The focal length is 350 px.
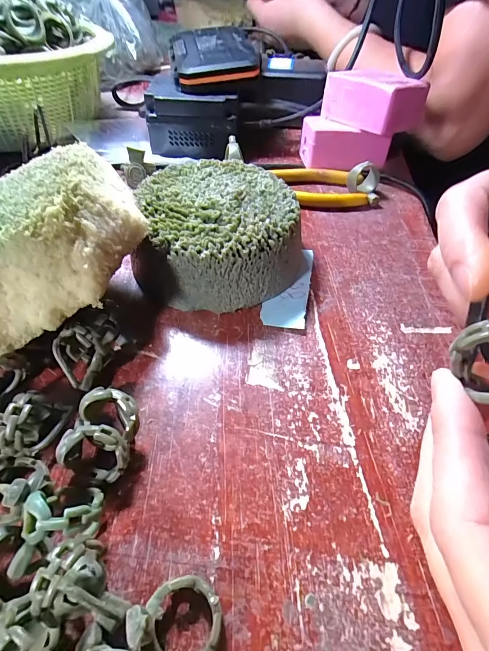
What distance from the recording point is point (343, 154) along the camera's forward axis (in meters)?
0.294

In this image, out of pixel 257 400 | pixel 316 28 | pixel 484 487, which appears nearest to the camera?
pixel 484 487

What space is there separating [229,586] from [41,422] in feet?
0.343

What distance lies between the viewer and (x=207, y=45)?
31.0 centimetres

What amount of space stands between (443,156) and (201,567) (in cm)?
42.3

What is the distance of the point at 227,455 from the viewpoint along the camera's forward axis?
0.154m

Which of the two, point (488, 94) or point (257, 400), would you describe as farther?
point (488, 94)

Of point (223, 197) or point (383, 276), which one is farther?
point (383, 276)

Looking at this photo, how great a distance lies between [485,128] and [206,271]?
0.330 metres

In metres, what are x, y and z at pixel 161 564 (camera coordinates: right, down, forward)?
(-0.031, 0.088, 0.128)

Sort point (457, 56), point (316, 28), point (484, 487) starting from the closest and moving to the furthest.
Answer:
1. point (484, 487)
2. point (457, 56)
3. point (316, 28)

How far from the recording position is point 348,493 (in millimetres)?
144

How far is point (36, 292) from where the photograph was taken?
0.152 metres

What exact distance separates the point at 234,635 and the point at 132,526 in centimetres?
5.1

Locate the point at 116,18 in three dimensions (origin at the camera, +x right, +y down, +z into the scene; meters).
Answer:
(-0.151, -0.364, 0.412)

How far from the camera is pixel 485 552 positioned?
0.244 ft

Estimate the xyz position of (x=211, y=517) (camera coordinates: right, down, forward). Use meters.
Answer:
(-0.013, 0.076, 0.138)

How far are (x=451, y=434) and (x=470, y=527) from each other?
0.073 ft

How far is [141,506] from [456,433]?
11.7 cm

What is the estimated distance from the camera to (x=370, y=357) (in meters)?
0.188

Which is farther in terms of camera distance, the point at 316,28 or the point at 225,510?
the point at 316,28

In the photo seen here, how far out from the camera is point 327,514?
5.46 inches

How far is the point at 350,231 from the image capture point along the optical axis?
26.1 cm
